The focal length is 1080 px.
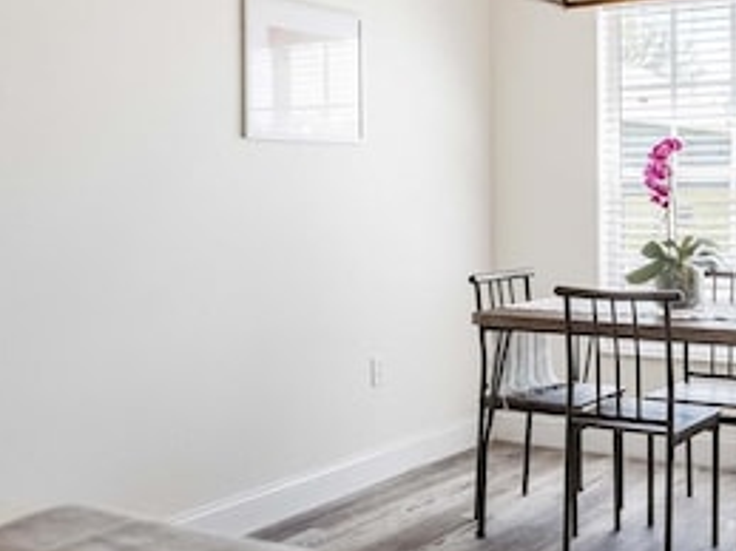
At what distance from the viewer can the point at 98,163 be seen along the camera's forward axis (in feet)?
11.1

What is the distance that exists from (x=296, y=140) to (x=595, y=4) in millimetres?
1231

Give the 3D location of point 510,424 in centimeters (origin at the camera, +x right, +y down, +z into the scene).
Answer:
(68, 70, 508)

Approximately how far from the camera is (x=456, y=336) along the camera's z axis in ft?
16.0

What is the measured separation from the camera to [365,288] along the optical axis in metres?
4.36

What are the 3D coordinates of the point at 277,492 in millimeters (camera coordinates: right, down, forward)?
(-306, 765, 3993)

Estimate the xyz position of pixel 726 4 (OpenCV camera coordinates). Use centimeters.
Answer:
(151, -115, 433)

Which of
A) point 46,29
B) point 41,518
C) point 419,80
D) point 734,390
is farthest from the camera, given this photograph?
point 419,80

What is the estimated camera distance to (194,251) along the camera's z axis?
3675mm

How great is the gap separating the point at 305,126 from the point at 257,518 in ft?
4.61

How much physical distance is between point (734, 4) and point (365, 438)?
2.35 meters

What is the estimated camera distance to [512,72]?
16.3ft

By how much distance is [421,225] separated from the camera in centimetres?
464

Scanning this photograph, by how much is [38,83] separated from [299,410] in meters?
1.53

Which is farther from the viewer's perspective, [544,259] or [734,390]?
[544,259]

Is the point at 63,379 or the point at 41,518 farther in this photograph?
the point at 63,379

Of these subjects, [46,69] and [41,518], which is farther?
[46,69]

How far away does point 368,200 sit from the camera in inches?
171

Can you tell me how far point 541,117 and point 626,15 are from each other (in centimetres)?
61

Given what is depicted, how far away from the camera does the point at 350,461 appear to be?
14.2ft

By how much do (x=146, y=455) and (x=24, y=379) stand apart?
515 mm

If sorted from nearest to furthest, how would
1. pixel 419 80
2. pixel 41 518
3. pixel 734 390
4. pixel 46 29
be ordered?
1. pixel 41 518
2. pixel 46 29
3. pixel 734 390
4. pixel 419 80

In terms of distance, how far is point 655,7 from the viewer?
14.9ft
